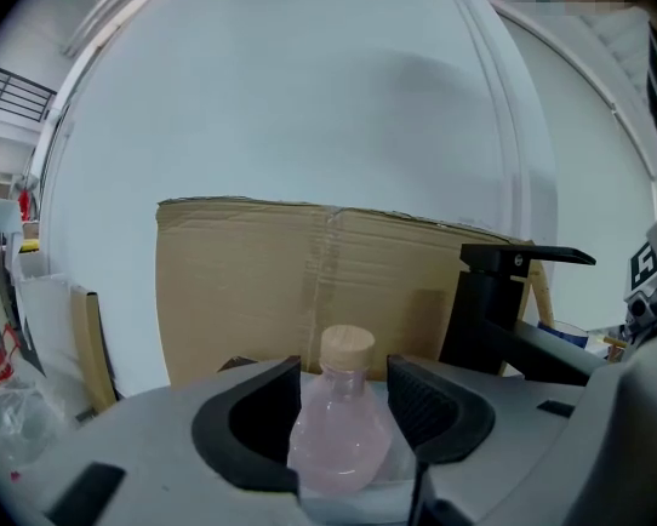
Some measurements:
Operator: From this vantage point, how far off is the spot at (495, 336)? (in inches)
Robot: 3.6 inches
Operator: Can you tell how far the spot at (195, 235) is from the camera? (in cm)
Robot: 24.8 centimeters
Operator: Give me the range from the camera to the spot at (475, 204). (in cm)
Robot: 21.9 centimeters
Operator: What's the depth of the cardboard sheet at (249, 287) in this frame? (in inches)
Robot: 9.3 inches
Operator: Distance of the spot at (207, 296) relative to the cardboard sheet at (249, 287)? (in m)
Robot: 0.075 meters
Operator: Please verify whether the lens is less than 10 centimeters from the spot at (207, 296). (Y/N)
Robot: N
